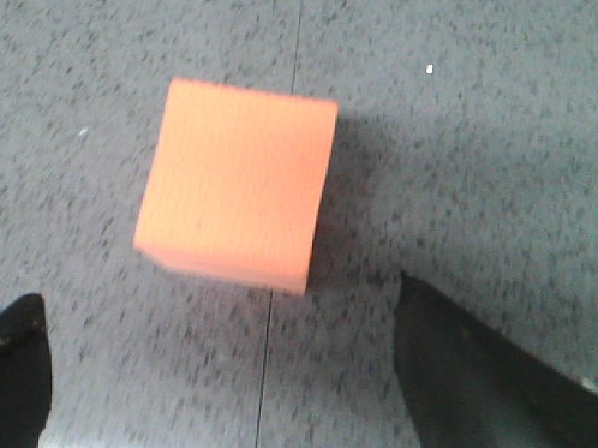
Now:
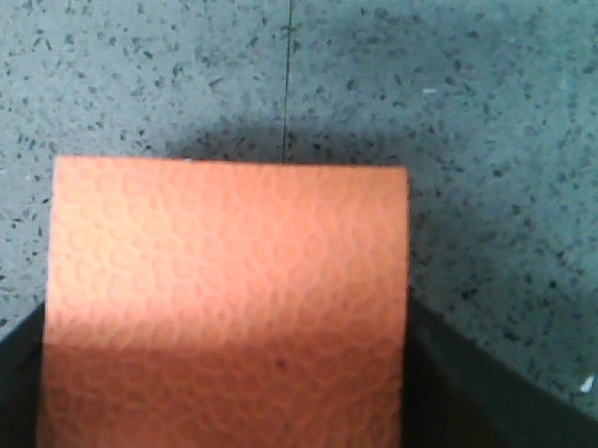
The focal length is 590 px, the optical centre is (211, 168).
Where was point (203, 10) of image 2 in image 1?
[243, 45]
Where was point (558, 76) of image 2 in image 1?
[456, 91]
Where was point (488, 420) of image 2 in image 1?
on the gripper
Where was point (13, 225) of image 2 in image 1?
[121, 163]
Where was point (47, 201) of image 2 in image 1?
[142, 150]
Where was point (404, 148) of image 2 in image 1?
[361, 129]
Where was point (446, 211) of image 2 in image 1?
[385, 167]
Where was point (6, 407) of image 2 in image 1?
on the gripper
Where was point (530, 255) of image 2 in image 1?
[435, 194]
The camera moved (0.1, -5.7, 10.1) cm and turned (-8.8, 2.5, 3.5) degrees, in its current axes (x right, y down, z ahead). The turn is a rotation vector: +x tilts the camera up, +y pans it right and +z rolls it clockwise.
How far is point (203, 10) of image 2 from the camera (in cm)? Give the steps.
Match in image 1: (243, 45)
Lens distortion: small
With the camera's turn undone = (243, 45) rotated by (8.8, -2.5, -3.5) degrees = (207, -54)
Shift in y = -54 − 10 = -64 px
Pixels from centre = -54 − 168 = -222 px
Depth = (focal length × move down − pixels from centre × move ahead) / shift = (590 × (-5.7) − (-222) × 10.1) / (-64) = (-3363 − (-2242.2)) / (-64) = -1120.8 / (-64) = 17.5 cm
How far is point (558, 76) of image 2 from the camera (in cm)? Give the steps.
Match in image 1: (456, 91)
Lens distortion: small
With the camera's turn undone = (456, 91) rotated by (8.8, -2.5, -3.5) degrees = (426, -16)
Shift in x = 426 − 558 = -132 px
Pixels from centre = 426 − 211 = 215 px
Depth = (focal length × move right − pixels from centre × move ahead) / shift = (590 × 0.1 − 215 × 10.1) / (-132) = (59 − 2171.5) / (-132) = -2112.5 / (-132) = 16.0 cm
